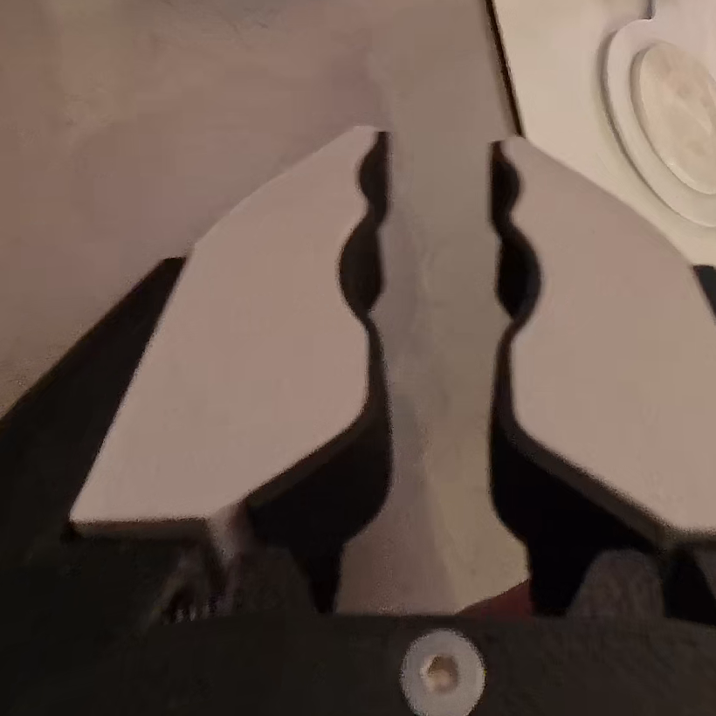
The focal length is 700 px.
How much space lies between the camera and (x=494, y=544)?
179 millimetres

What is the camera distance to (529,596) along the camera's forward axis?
18.0 centimetres

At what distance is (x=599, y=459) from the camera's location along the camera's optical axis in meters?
0.072

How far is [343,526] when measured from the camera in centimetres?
8.2

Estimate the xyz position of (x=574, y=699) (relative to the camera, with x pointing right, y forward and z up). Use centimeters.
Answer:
(1.6, 5.5, -2.3)

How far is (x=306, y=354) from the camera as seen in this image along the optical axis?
0.084 metres

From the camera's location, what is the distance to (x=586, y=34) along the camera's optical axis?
0.747 ft

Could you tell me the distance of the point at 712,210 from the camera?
0.239 meters

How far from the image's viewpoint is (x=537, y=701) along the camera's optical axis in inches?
2.17

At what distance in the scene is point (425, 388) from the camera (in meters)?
0.176
